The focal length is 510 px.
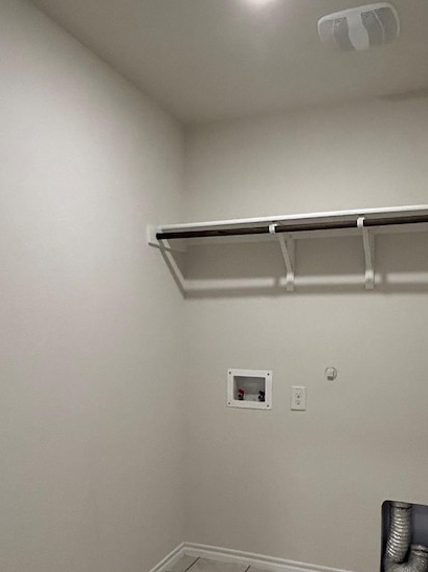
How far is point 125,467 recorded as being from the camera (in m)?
2.38

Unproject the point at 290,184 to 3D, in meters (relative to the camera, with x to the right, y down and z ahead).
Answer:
(0.41, -0.53, 2.79)

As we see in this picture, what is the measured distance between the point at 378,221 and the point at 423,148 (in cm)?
50

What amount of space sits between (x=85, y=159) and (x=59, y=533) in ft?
5.00

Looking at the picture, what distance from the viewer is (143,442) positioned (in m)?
2.53

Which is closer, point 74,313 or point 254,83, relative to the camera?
point 74,313

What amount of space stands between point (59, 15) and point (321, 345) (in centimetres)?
184

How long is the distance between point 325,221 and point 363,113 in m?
0.62

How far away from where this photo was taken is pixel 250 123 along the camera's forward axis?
2.91m

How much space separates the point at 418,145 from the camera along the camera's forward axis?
255cm

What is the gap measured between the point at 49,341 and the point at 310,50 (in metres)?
1.59

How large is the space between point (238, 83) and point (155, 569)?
2486mm

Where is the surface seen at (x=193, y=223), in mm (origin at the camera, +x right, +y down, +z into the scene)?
(-106, -318, 2741)

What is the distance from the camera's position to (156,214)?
2747 mm

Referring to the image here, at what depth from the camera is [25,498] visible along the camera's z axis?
5.99 ft

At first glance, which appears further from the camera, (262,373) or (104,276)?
(262,373)

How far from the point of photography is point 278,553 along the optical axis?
265cm

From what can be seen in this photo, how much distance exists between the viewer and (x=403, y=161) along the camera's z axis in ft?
8.45

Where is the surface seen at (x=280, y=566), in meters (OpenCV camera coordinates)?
(0.37, 1.53, 2.64)

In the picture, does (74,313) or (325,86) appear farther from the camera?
(325,86)

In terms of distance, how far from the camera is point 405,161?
2.57 meters
